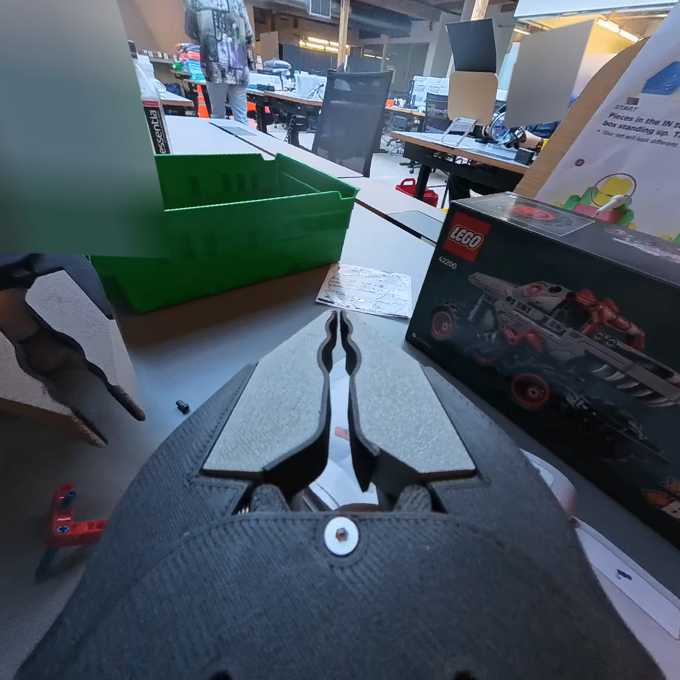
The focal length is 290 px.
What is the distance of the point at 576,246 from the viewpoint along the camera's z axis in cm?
16.9

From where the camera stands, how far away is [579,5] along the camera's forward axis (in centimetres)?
488.3

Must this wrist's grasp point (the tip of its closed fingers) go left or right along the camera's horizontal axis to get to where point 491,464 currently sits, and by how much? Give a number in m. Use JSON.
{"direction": "right", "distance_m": 0.036}

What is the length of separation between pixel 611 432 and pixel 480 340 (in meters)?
0.099

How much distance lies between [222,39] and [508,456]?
3.992m

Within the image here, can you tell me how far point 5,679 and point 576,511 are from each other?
310mm

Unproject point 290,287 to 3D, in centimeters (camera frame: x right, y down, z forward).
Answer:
(-6.4, -6.8, 36.5)

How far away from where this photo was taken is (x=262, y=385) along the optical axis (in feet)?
0.288

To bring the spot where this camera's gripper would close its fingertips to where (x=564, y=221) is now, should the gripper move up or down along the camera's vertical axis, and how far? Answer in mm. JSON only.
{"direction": "up", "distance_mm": 72}

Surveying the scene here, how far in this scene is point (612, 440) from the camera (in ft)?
0.612

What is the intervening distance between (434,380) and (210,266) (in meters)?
0.288

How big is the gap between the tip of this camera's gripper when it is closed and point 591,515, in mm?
218

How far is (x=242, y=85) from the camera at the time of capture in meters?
2.949

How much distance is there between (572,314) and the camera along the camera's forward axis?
0.180 m

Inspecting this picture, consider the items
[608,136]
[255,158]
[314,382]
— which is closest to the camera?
[314,382]

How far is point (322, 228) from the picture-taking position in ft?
1.191

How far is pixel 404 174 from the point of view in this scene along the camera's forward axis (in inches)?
173.91

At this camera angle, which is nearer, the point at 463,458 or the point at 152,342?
the point at 463,458

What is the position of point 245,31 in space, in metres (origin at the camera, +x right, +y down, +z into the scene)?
(-0.898, -2.923, 2.705)

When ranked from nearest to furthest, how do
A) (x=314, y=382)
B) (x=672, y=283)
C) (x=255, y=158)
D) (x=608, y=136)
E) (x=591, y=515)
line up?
(x=314, y=382) → (x=672, y=283) → (x=591, y=515) → (x=608, y=136) → (x=255, y=158)

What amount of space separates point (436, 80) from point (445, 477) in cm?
671.2

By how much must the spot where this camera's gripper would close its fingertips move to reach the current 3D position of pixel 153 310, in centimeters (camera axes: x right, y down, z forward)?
(-19.9, -1.8, 15.2)

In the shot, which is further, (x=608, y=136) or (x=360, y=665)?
(x=608, y=136)

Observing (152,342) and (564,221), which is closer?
(564,221)

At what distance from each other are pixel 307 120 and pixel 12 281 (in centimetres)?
403.2

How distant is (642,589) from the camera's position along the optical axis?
160 millimetres

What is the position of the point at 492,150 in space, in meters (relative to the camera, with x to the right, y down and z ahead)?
(0.936, -1.163, 1.752)
